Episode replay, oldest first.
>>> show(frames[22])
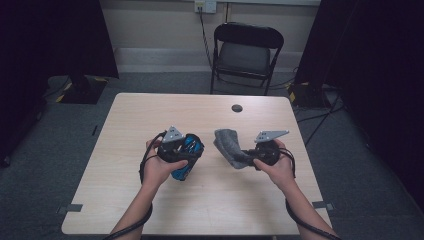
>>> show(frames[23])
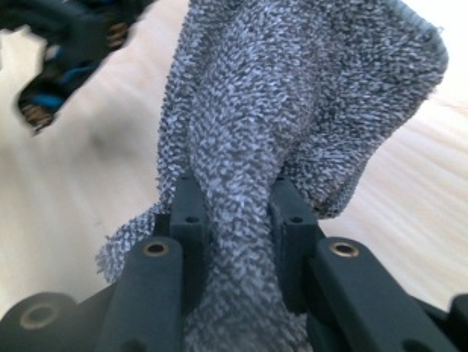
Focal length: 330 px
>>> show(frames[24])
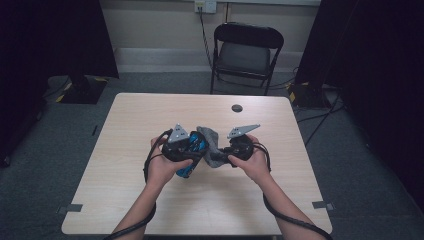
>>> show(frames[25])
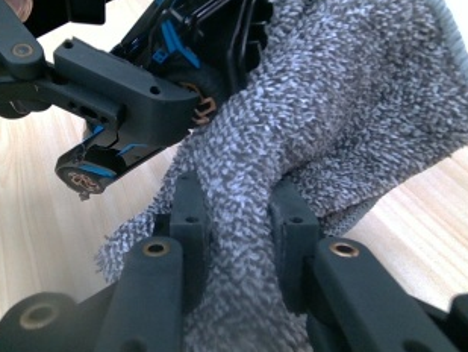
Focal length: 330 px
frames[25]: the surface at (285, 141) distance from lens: 9 centimetres
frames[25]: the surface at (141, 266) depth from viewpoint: 6 centimetres
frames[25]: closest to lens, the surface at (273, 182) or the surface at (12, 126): the surface at (273, 182)
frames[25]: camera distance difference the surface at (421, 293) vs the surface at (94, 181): 3 centimetres
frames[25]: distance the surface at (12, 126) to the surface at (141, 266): 34 centimetres
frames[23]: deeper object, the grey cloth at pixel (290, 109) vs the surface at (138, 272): the grey cloth at pixel (290, 109)
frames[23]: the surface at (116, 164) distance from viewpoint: 26 centimetres
